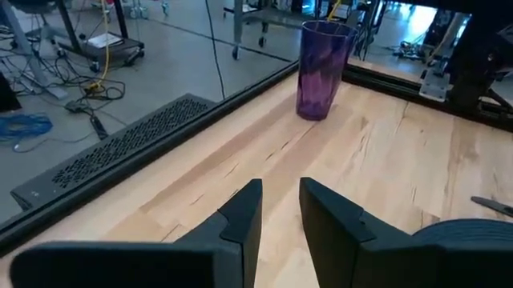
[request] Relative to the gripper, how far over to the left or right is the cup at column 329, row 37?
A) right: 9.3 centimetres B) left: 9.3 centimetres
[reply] A
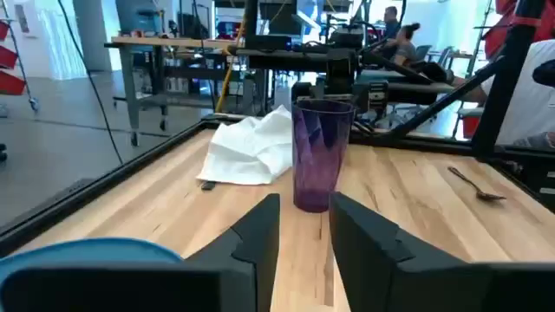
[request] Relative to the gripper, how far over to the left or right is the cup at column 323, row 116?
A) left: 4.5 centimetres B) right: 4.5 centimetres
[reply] B
